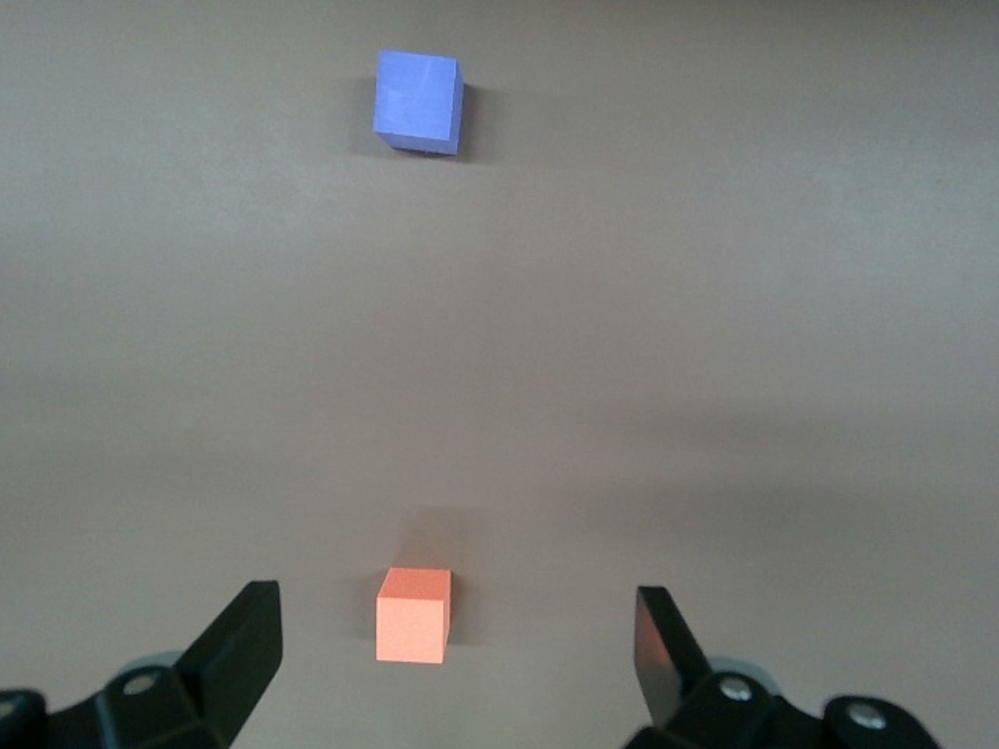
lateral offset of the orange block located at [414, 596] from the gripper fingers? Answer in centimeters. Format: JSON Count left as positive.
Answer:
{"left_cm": 6.5}
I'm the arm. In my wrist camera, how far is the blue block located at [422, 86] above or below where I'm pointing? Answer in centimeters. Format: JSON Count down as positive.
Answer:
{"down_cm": -24.3}
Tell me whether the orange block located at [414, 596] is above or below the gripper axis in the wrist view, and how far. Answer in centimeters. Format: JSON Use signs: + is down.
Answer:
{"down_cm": 17.8}
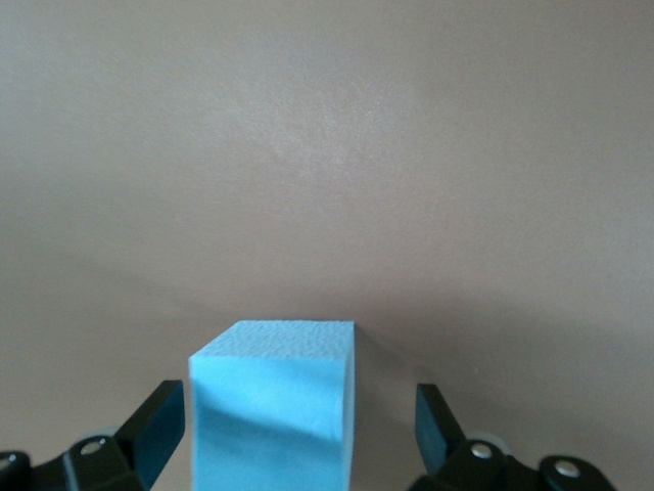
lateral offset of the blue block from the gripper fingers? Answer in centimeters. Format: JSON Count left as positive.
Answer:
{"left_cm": 0.8}
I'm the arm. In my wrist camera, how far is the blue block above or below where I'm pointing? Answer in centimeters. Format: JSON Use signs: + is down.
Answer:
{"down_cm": -1.8}
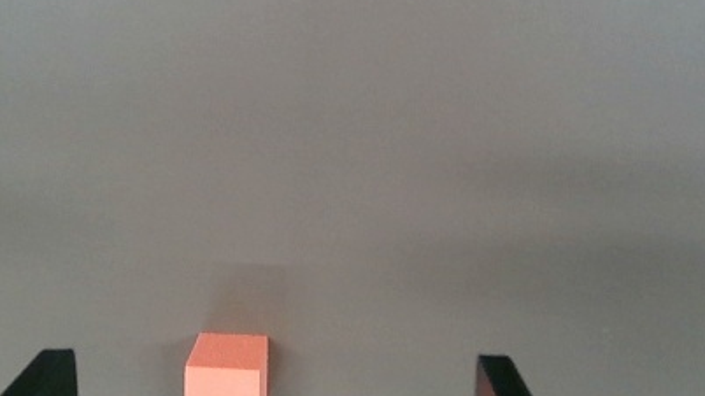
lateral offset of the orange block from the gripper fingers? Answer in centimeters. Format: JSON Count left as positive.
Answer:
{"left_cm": 6.5}
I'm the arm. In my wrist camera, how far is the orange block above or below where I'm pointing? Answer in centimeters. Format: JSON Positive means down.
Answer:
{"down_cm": 17.7}
